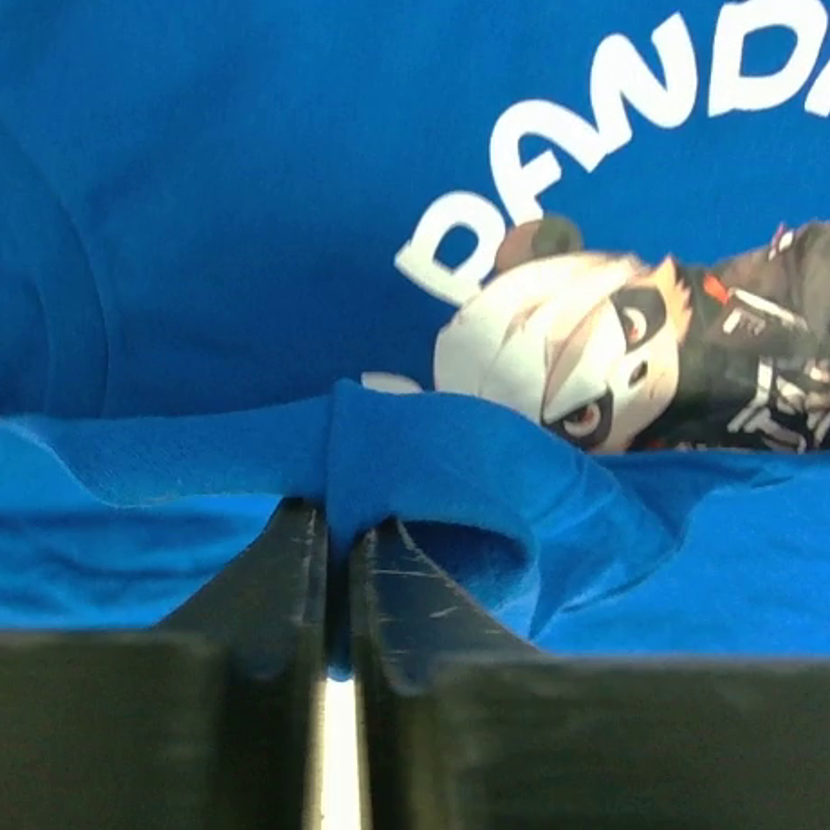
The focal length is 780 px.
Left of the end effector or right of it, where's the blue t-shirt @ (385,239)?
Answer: Right, no doubt.
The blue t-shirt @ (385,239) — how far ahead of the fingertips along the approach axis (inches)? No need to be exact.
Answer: 3 in more.
